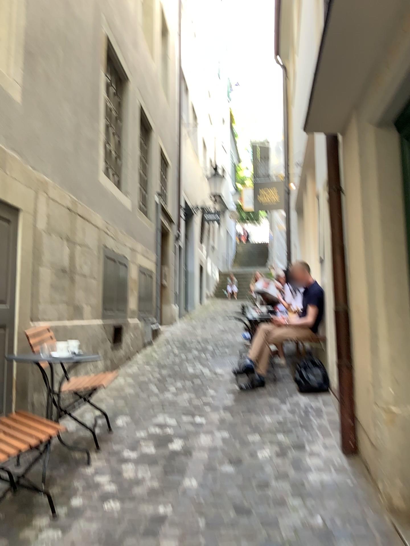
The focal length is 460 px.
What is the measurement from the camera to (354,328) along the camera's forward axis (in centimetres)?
310

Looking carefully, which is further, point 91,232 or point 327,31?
point 91,232

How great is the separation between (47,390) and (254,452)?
150 centimetres

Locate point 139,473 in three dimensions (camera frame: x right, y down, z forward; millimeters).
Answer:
(-433, 1307, 2939)

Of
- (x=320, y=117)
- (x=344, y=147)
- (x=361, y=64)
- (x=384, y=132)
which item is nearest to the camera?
(x=361, y=64)

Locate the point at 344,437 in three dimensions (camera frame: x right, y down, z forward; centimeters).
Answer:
(95, 115, 314)

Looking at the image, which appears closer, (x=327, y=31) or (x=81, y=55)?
(x=327, y=31)

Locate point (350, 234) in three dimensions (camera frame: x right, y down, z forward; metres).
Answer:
(0.98, -0.25, 3.09)

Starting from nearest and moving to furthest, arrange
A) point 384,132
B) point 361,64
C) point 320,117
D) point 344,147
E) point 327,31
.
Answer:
point 327,31 < point 361,64 < point 384,132 < point 320,117 < point 344,147

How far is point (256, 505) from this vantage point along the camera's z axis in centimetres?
252

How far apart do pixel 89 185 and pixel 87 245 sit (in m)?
0.65

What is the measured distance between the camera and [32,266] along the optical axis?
3510 millimetres

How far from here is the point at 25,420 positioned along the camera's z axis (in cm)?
267

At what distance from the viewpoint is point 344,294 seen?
3223 mm

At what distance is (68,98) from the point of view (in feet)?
14.1

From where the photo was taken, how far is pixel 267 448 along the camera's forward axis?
3.31m

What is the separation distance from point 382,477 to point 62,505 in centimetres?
178

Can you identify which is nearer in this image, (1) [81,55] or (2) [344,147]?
(2) [344,147]

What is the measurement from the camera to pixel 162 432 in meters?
3.69

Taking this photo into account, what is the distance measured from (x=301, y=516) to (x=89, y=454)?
154cm

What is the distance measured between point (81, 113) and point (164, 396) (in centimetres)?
303

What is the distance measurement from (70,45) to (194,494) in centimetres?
398

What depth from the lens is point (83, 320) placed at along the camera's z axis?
4.67 meters
